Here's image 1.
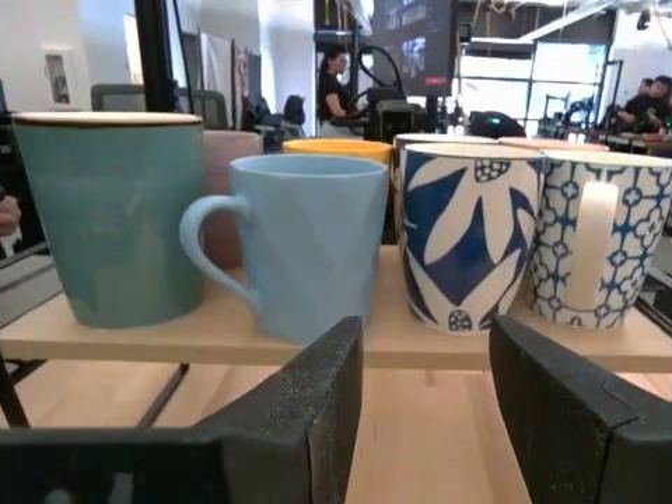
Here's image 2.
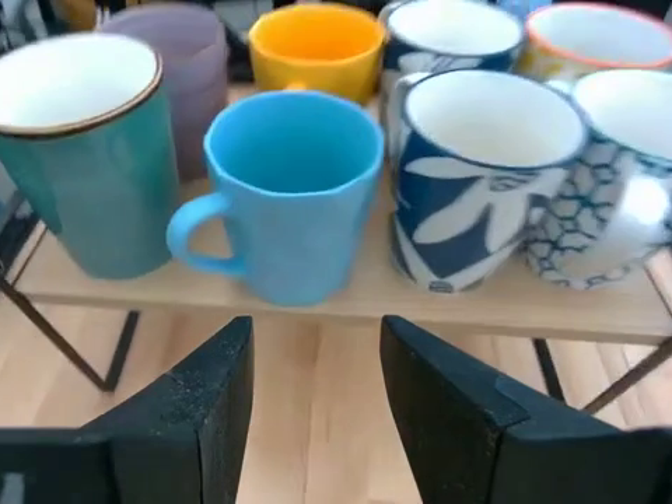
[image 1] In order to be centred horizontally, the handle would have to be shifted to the left.
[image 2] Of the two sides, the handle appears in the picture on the left.
